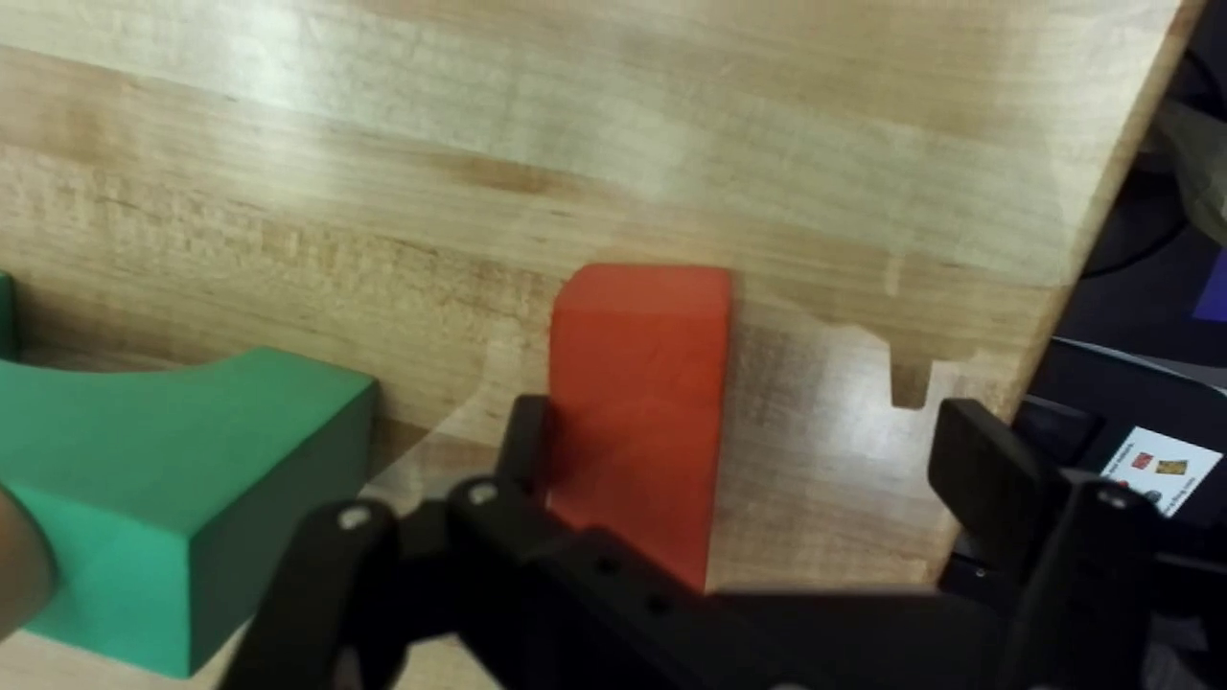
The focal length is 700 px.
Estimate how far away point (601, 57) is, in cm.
16.3
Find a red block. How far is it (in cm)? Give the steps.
Location: (640, 314)
Edges: (555, 415), (718, 430)
Size in the image = sqrt((718 - 555)**2 + (430 - 415)**2) = 164 px
True size ~ 3.5 cm
Distance = focal length * true size / size in the image = 700 * 3.5 / 164 = 14.9 cm
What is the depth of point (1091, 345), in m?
0.64
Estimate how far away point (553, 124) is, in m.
0.17
